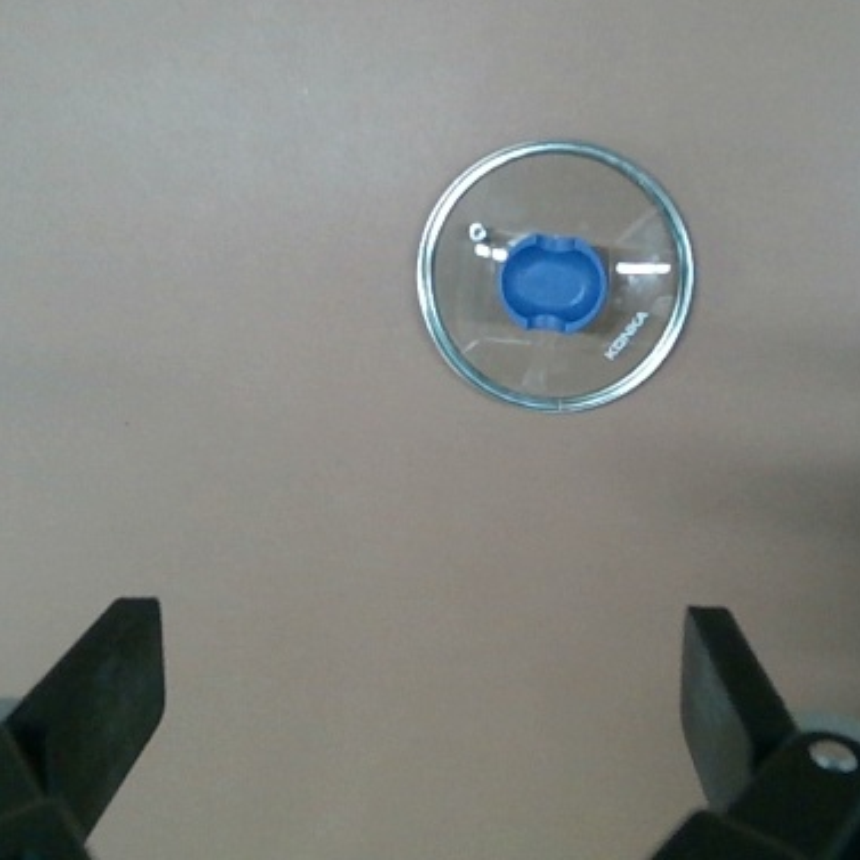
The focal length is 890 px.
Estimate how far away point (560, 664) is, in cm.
59.3
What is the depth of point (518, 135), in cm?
55.6
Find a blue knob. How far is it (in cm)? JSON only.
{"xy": [550, 279], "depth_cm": 50.9}
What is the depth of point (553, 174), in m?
0.557
